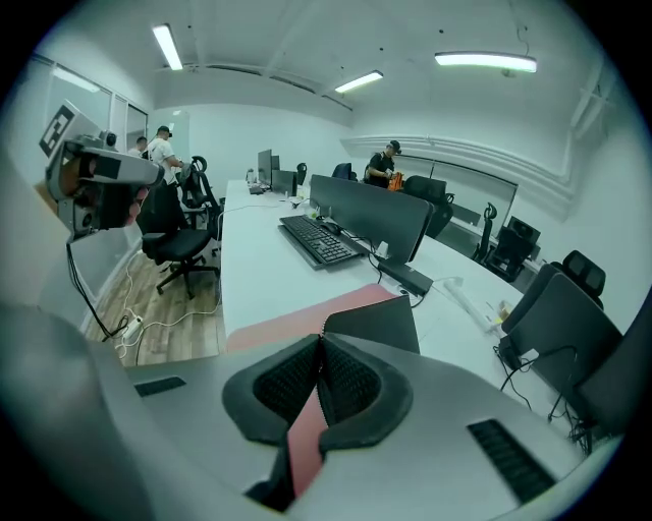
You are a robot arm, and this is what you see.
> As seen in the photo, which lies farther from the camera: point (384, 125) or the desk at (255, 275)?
point (384, 125)
